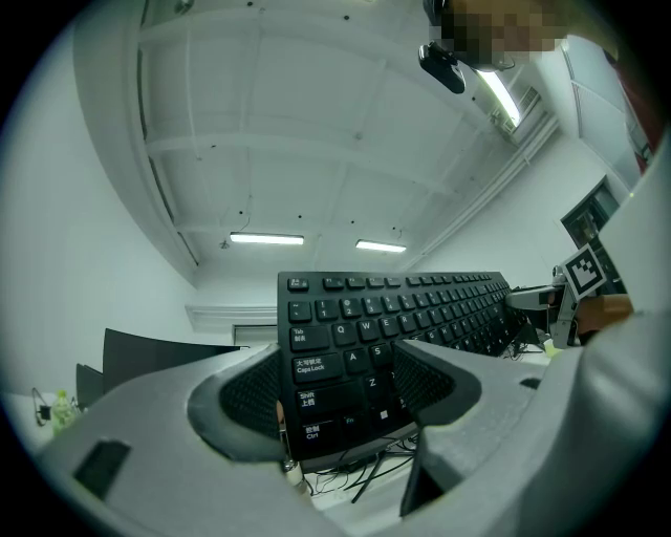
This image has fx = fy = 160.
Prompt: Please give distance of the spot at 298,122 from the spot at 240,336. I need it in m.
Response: 4.06 meters.

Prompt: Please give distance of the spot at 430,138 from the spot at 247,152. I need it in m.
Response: 2.70 meters.

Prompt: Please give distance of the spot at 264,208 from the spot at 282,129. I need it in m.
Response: 1.36 meters.

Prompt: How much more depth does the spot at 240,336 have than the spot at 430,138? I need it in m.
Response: 1.24 meters.

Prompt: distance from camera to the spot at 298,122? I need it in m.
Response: 1.54 meters.

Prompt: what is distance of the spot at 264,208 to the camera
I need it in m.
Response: 2.58 meters.

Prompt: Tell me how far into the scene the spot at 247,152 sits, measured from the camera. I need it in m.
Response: 1.73 meters.

